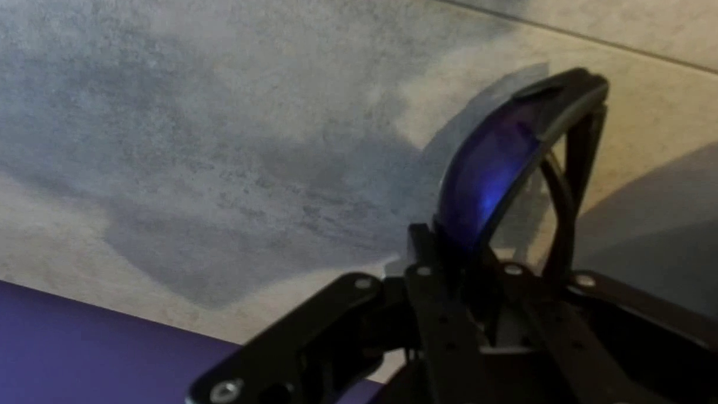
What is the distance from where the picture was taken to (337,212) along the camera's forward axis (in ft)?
0.629

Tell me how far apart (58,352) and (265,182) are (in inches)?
7.26

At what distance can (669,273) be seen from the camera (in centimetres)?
17.8

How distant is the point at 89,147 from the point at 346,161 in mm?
118

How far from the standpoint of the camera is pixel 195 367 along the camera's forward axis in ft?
0.871

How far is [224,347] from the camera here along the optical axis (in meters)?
0.275

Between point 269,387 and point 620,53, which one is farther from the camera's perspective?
point 620,53

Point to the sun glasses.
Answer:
(492,175)

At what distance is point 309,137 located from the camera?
6.69 inches

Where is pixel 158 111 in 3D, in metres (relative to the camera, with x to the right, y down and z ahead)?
(-0.081, -0.037, 0.176)

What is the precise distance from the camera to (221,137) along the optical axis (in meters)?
0.178

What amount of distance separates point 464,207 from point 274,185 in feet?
0.291

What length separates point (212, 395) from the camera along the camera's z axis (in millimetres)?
82

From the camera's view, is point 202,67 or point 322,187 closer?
point 202,67

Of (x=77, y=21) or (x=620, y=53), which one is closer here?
(x=620, y=53)

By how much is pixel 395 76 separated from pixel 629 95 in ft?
0.246

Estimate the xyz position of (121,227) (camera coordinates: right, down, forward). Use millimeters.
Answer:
(-123, 13, 225)

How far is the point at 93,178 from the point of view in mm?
207
